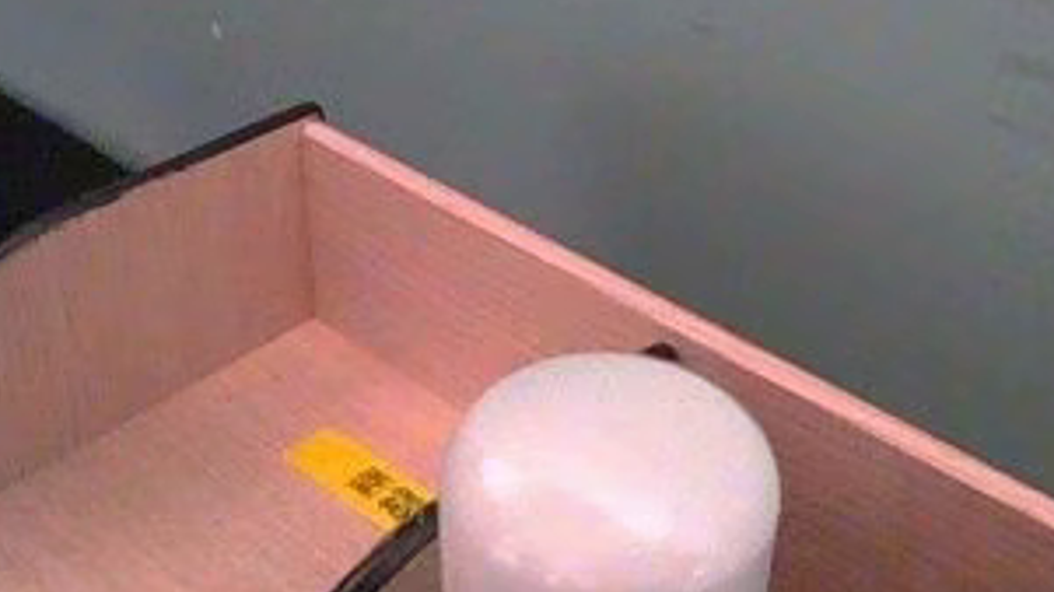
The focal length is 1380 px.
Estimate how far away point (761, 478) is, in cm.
14.1
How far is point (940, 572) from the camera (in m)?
0.229
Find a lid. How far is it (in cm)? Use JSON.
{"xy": [614, 488], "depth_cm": 13.5}
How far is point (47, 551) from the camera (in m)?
0.272
